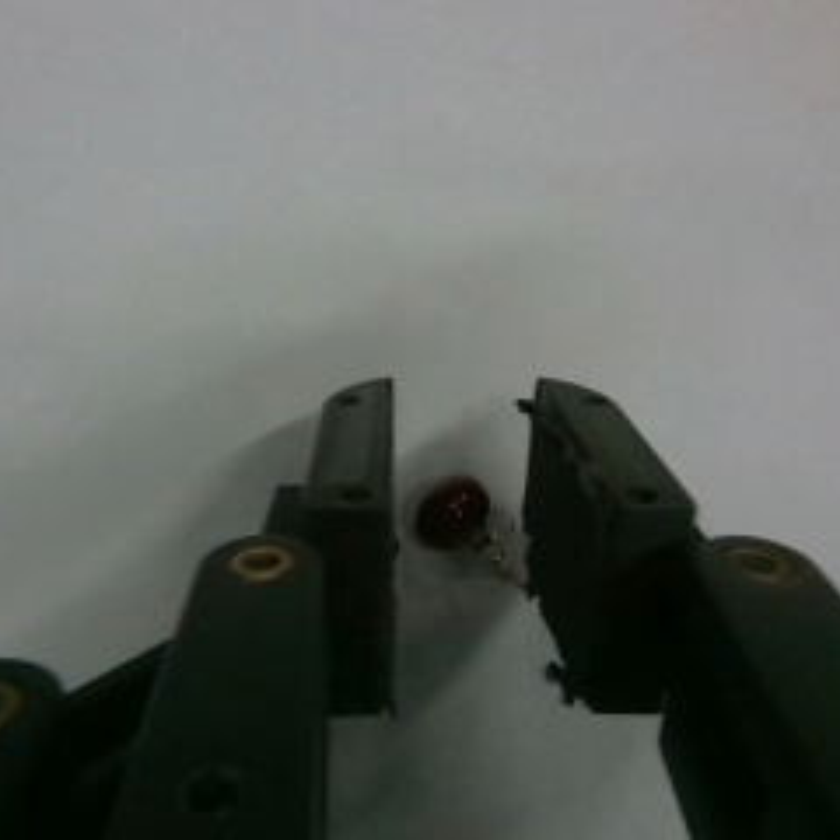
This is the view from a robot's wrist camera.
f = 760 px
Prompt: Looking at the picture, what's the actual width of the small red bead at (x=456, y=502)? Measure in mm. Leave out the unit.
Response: 11

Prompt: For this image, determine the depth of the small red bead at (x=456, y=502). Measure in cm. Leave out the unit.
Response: 11.4

